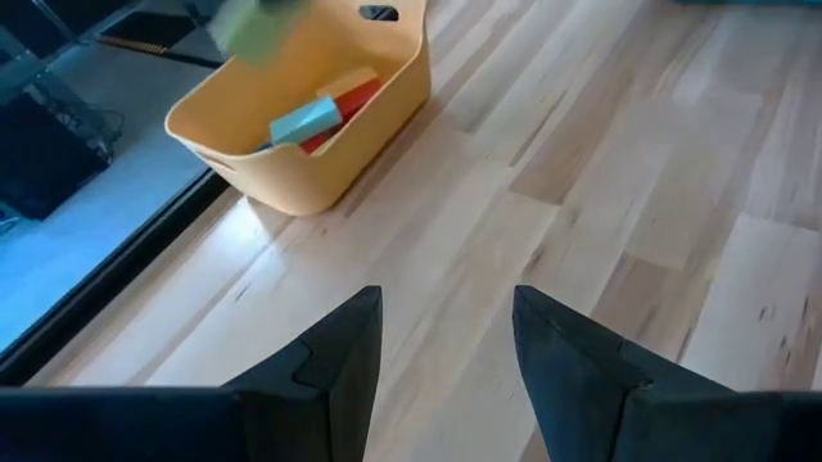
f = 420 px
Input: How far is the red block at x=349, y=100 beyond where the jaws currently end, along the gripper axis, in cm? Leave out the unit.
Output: 30
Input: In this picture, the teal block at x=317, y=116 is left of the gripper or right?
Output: left
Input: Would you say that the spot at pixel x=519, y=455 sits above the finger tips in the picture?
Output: no
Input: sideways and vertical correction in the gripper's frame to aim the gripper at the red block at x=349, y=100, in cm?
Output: left by 7, then up by 4
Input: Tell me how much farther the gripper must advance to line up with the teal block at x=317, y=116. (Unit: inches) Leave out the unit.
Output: 10
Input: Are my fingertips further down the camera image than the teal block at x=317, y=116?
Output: yes
